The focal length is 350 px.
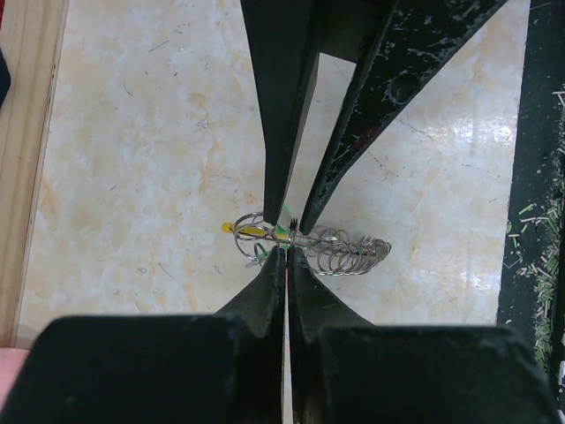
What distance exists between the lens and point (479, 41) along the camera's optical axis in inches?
10.59

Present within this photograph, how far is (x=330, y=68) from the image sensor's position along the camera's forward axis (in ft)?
0.984

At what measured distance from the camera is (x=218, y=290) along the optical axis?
314 millimetres

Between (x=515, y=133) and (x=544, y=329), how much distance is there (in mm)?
149

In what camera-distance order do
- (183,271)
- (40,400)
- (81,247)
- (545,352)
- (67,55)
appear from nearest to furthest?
(40,400) < (545,352) < (183,271) < (81,247) < (67,55)

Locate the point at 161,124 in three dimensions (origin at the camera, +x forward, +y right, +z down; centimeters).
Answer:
(34.3, -12.6, -8.7)

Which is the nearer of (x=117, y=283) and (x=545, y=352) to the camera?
(x=545, y=352)

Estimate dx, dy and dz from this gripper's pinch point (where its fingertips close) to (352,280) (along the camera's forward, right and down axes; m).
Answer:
(0.133, 0.053, 0.036)

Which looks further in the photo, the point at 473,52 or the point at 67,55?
the point at 67,55

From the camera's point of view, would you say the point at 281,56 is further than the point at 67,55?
No

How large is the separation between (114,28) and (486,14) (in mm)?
405

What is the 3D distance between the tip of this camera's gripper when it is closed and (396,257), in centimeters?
15.3

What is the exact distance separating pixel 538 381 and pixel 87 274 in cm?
39.9

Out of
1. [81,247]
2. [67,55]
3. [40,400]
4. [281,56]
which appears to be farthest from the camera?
[67,55]

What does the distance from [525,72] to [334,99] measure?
153 millimetres

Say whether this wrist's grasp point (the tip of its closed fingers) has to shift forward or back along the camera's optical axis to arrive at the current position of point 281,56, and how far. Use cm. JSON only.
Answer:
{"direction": "back", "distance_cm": 5.2}

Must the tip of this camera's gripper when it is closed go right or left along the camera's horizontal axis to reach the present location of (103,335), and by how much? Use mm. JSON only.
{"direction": "left", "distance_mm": 19}

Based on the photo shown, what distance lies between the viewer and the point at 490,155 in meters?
0.262

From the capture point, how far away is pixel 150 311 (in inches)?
13.04

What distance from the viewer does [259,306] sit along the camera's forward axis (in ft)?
0.278

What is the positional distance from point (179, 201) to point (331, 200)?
14.6 cm

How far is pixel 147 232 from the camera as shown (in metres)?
0.338

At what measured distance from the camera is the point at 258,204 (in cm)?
30.9

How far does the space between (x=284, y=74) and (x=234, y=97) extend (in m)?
0.236

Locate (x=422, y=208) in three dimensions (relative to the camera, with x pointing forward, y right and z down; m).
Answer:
(0.272, 0.107, -0.003)

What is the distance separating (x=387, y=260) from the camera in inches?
10.88

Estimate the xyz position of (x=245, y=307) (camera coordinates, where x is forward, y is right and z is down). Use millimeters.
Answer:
(85, -10, 23)
